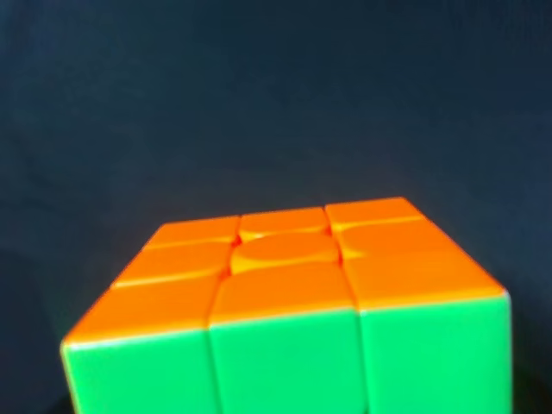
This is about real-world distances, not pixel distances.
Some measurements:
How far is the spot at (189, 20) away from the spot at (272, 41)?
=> 1.4in
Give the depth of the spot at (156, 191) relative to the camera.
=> 8.3in
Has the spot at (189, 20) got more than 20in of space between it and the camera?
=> Nope
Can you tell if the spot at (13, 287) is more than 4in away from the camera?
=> Yep
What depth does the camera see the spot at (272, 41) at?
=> 8.4in
